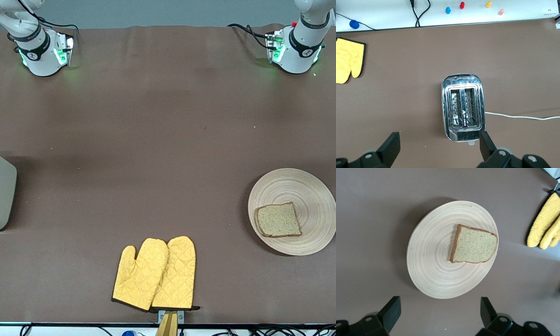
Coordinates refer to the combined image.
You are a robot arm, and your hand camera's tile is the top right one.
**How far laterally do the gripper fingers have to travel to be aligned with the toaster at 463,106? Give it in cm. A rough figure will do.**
7 centimetres to the right

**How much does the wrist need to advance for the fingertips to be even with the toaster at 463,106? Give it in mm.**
322 millimetres

